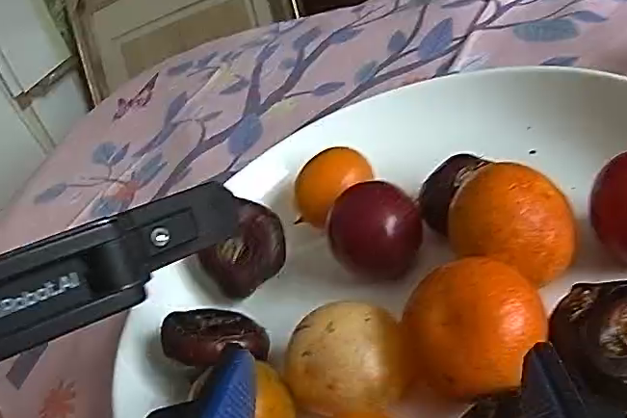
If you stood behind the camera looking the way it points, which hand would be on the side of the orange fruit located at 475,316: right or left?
right
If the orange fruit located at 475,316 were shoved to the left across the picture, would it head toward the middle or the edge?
the middle
